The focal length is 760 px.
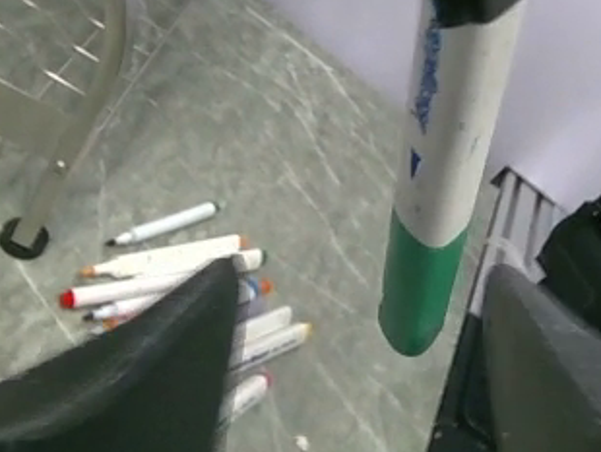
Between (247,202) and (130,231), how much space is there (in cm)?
10.3

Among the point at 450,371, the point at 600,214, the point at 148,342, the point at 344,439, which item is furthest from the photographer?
the point at 450,371

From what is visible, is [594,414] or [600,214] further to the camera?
[600,214]

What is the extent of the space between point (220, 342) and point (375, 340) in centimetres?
37.6

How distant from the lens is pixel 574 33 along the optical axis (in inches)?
28.02

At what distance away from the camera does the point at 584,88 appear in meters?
0.735

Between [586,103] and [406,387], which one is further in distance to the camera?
[586,103]

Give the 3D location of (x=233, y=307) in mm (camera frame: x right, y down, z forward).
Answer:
(-12, 15, 148)

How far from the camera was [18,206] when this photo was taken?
0.424m

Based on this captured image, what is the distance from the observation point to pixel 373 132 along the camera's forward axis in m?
0.696

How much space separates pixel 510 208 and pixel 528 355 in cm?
66.5

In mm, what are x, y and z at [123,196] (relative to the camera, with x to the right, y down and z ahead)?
(-105, -18, 469)

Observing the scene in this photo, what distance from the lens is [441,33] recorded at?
8.4 cm

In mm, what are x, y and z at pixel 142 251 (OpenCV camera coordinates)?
(-89, 14, 449)

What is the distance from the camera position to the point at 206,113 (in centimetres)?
57.4

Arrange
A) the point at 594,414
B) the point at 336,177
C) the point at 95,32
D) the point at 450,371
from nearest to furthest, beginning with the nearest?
1. the point at 594,414
2. the point at 450,371
3. the point at 95,32
4. the point at 336,177

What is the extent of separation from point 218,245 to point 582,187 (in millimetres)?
477

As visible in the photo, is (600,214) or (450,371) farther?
(450,371)

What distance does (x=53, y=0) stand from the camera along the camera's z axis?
56.4 cm

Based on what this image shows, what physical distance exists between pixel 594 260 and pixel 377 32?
1.311 ft

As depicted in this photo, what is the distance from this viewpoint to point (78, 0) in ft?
1.906

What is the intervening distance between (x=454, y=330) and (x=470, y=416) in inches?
3.21

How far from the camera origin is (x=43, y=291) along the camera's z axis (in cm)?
39.7
